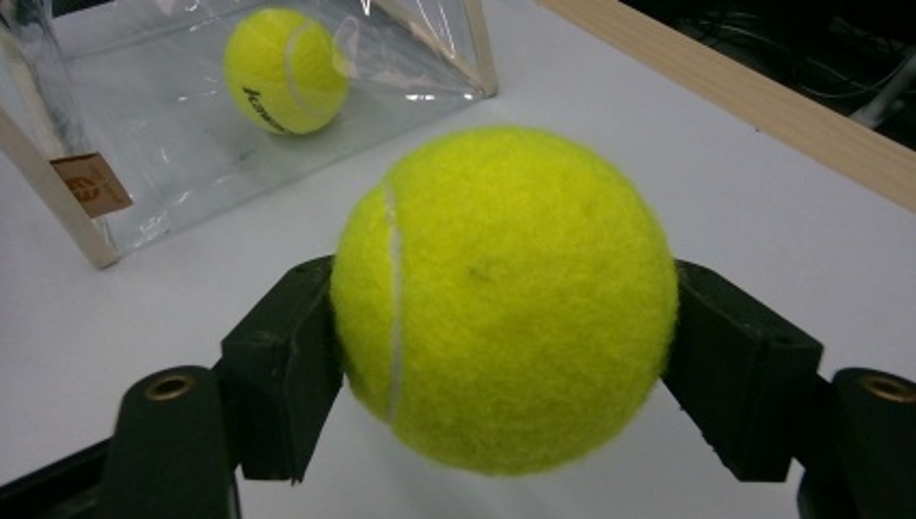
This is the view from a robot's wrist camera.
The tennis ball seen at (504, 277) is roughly 5.8 centimeters across.
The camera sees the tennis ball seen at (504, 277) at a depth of 6.9 centimeters.
